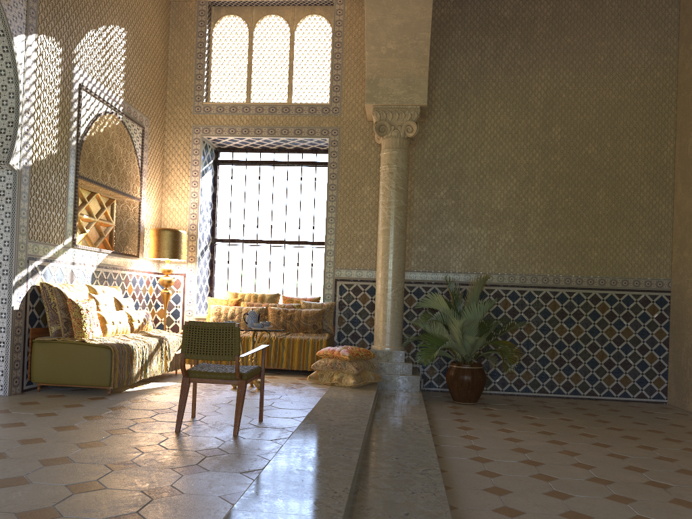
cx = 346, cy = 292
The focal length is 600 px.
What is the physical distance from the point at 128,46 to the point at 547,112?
334 inches

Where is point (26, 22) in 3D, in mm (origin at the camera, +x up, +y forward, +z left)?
(3763, 8330, 4445)

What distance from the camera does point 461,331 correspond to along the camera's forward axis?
1115 cm

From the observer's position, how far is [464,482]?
20.6ft

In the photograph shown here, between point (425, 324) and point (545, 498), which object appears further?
point (425, 324)

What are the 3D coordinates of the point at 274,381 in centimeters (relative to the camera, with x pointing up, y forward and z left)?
(-157, 1063, 127)

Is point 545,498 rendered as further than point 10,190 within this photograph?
No

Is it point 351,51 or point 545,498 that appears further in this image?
point 351,51

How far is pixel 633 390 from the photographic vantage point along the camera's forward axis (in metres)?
12.3

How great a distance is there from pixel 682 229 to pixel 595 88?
134 inches

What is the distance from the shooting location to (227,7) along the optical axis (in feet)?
44.0

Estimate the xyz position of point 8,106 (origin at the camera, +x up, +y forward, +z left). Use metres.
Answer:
(2.57, 8.23, 4.65)

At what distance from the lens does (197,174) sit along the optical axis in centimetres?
1315

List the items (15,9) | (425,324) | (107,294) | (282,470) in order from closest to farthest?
(282,470)
(15,9)
(107,294)
(425,324)

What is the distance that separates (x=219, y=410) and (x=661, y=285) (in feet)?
30.9

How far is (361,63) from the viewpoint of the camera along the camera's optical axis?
12.9 meters

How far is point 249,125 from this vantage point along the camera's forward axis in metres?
13.1

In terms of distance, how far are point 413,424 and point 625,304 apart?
254 inches

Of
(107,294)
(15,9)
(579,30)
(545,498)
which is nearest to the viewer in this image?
(545,498)

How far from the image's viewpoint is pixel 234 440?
6.21 metres

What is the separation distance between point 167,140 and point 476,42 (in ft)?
22.9

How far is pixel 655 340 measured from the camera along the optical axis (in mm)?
12247

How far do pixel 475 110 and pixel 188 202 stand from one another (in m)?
6.50
